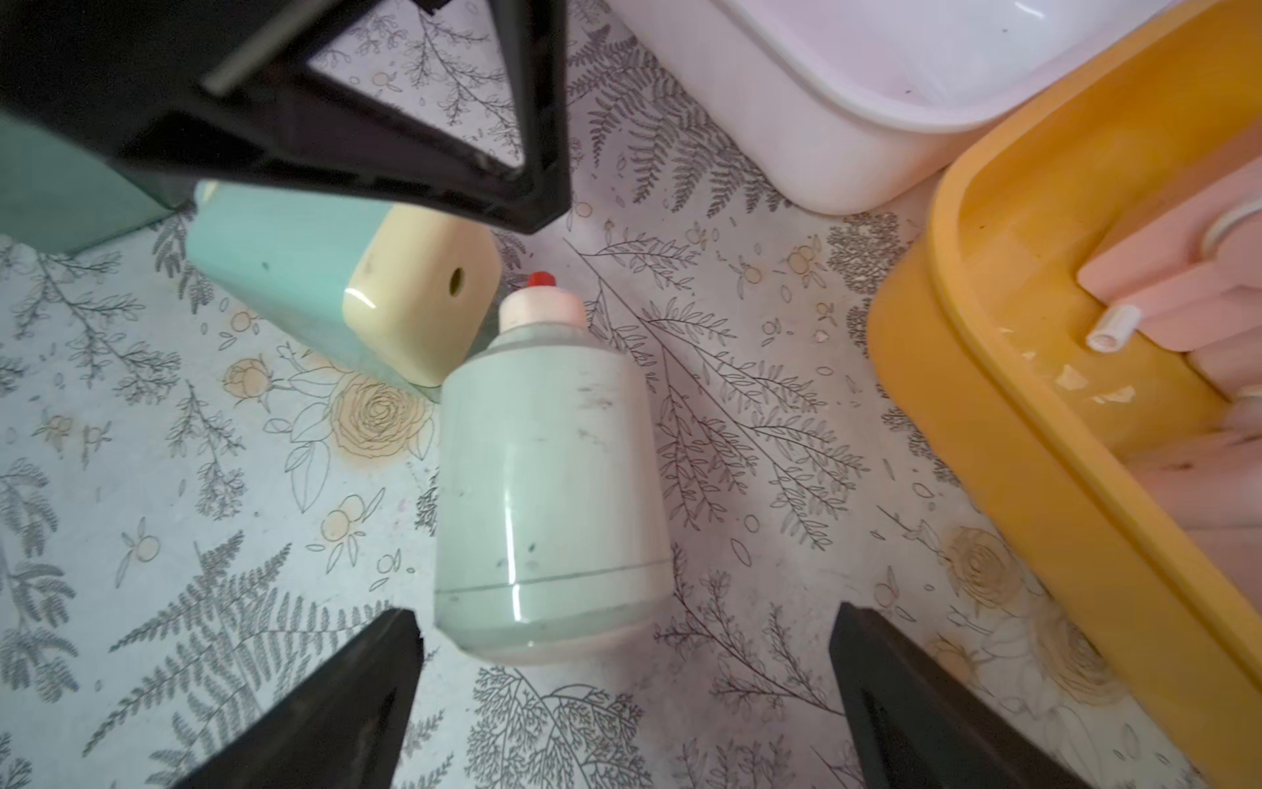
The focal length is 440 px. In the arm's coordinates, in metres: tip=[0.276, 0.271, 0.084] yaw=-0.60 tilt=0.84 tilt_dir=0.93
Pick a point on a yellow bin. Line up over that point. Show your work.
Yellow bin: pixel (1027, 409)
Going straight down, the gripper lands at: (625, 639)
Gap right in the image ≈ 0.111 m
Gap up in the image ≈ 0.053 m
Image right, in the arm's axes = (cos(yaw), sin(yaw)) = (cos(-0.60), sin(-0.60)) = (0.825, -0.565)
Image up, in the arm's axes = (-sin(yaw), cos(yaw)) = (0.565, 0.825)
Move = gap right × image right + gap up × image up = 0.111 × (0.825, -0.565) + 0.053 × (0.565, 0.825) = (0.122, -0.019) m
Goal = tip + move = (0.276, 0.271) + (0.122, -0.019) = (0.398, 0.252) m
Length of the move = √(0.122² + (-0.019)²) = 0.123 m
Already lined up (within 0.02 m)? 0.123 ≥ 0.02, so no
